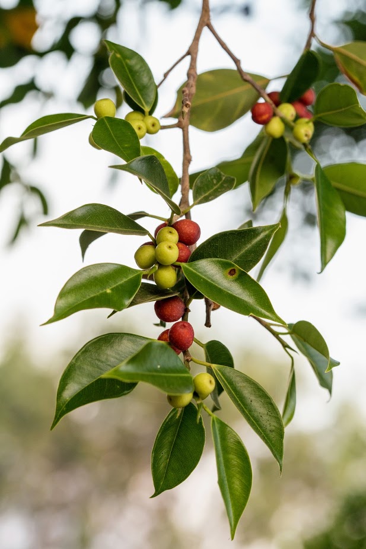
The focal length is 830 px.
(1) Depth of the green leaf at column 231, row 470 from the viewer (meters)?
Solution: 0.331
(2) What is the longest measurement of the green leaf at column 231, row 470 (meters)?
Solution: 0.047
